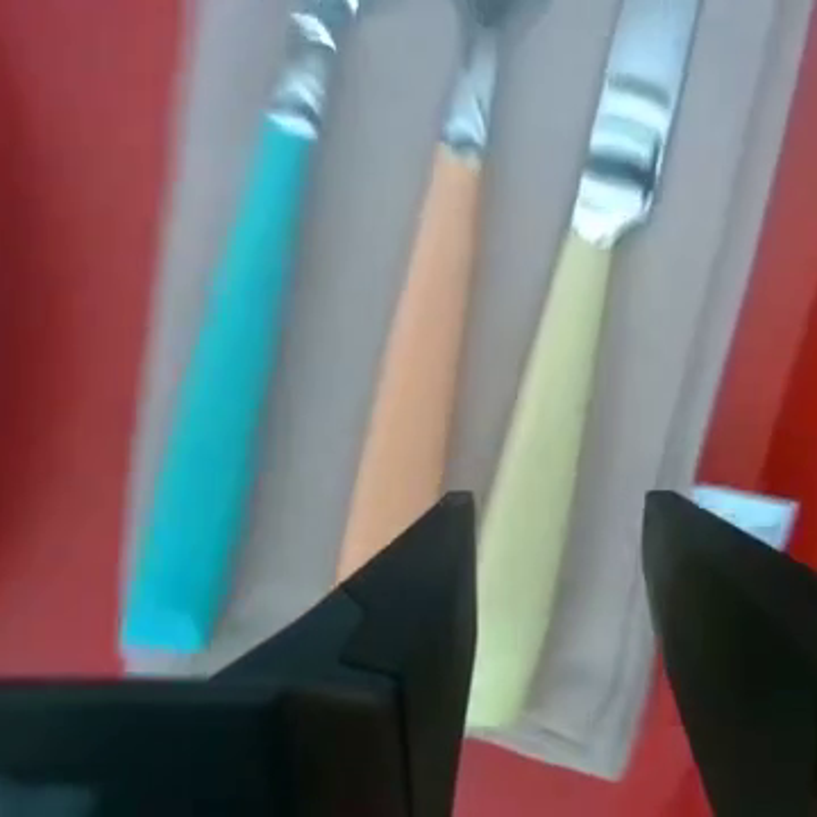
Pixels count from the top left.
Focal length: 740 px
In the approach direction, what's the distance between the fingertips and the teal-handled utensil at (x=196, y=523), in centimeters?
I'd say 3.5 cm.
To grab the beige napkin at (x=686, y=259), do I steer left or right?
I'd say right.
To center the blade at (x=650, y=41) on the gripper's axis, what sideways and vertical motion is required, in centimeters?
It's 2.4 cm to the right and 7.3 cm up in the gripper's frame.
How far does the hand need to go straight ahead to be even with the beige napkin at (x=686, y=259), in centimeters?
The beige napkin at (x=686, y=259) is 6.0 cm ahead.
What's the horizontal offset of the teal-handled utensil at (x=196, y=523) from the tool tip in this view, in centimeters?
My estimate is 6.7 cm to the left.
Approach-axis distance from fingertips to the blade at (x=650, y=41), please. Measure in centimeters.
About 6.6 cm.
